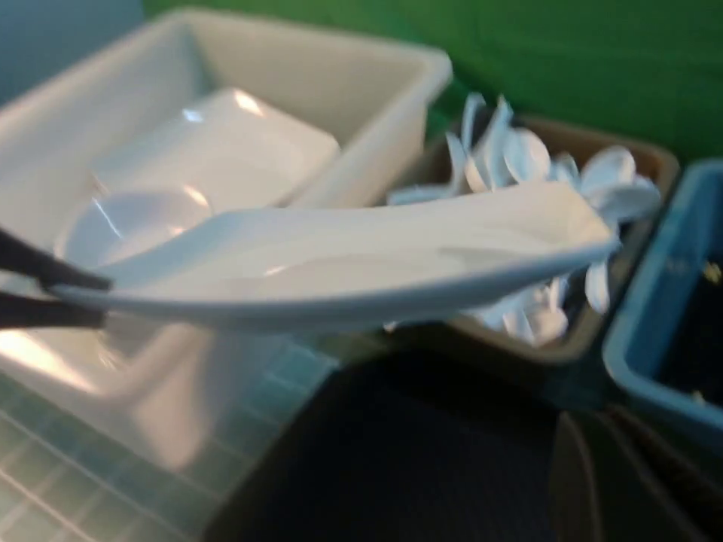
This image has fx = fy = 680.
small round dish (x, y) ... (128, 223)
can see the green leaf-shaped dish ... Nope.
tray position in the image ... (415, 452)
